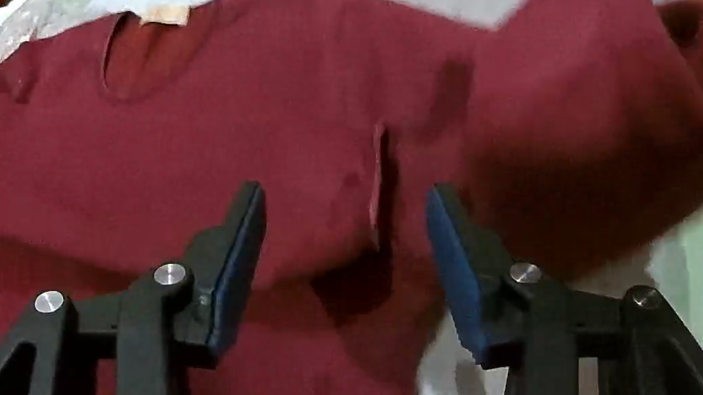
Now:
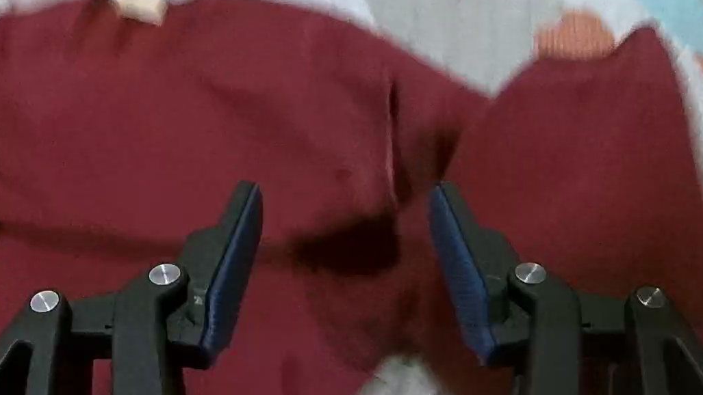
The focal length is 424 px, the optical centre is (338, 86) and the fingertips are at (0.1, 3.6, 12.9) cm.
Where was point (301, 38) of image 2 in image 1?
[322, 13]
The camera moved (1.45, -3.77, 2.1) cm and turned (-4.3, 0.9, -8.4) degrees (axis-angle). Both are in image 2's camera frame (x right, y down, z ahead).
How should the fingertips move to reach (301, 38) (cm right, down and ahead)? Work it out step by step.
Match in image 1: (322, 13)
Lens distortion: small
With the camera's turn undone = (322, 13) rotated by (4.3, -0.9, 8.4) degrees = (328, -22)
Parallax in y = -22 - 38 = -60 px
Pixels from centre = -22 - 86 = -108 px
Depth = (focal length * move down - pixels from centre * move ahead) / parallax = (424 * (-3.77) - (-108) * 2.1) / (-60) = (-1598.48 - (-226.8)) / (-60) = -1371.68 / (-60) = 22.9 cm
Right of the camera = (x - centre x) * depth / focal length = (301 - 338) * 22.9 / 424 = -2.0 cm
Down from the camera = (y - centre y) * depth / focal length = (38 - 86) * 22.9 / 424 = -2.6 cm
Offset = (right, down, depth) - fingertips = (-2.0, -2.6, 22.9) - (0.1, 3.6, 12.9) = (-2.1, -6.2, 10.0) cm
Would the fingertips close on that exact spot? no
